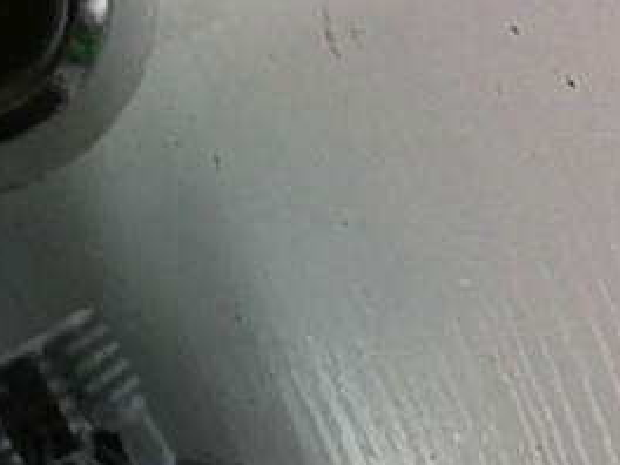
(1) How far are the spot at column 517, row 123 and the spot at column 423, row 203 from each other in centimeters?
Solution: 2.3
(2) Estimate the distance between the camera and the spot at column 600, row 388. Answer in centimeters.
Solution: 13.2
(3) From the spot at column 600, row 388, how far is the spot at column 520, row 189 in centimeters?
Solution: 3.7
(4) depth from camera for the spot at column 423, row 203
Answer in centimeters.
Solution: 12.9
